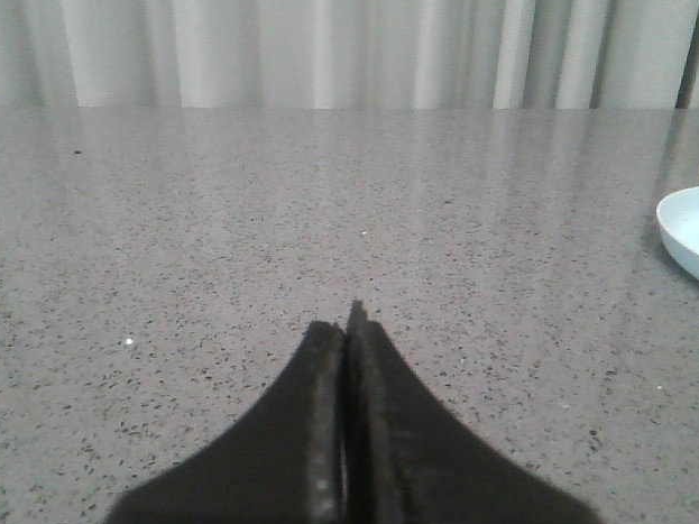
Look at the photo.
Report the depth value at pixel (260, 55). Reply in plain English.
Roughly 28.0in from the viewpoint.
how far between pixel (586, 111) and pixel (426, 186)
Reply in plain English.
Roughly 14.7in in a straight line.
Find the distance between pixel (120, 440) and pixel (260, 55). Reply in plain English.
Approximately 23.9in.
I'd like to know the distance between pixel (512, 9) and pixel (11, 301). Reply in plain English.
Just about 25.0in.
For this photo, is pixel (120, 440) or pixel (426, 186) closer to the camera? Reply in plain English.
I'd say pixel (120, 440).
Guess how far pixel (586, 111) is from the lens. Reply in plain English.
Somewhere near 27.8in.
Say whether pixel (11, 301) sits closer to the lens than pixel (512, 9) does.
Yep.
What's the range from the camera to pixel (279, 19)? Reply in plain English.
That's 27.0in.
